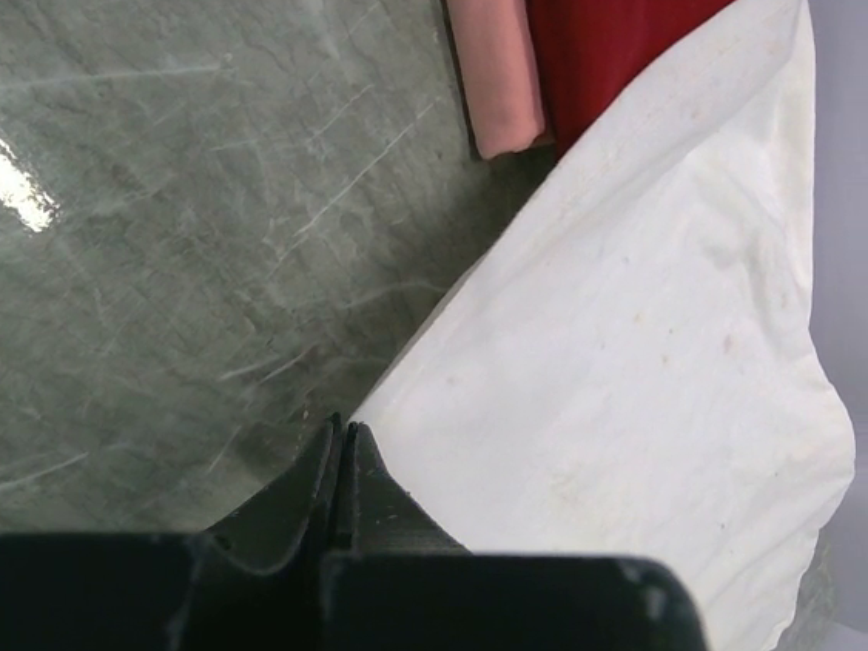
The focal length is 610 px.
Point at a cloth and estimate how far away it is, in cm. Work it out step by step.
Location: (489, 20)
Edge pixels: (462, 74), (533, 62)
Span in pixels = sqrt((533 - 462)**2 + (74 - 62)**2) = 72 px
Physical span ~ 2.8 cm
Depth = focal length * physical span / span in pixels = 610 * 2.8 / 72 = 23.7 cm
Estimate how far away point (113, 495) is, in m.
0.195
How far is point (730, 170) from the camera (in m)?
0.393
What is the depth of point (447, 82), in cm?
24.9
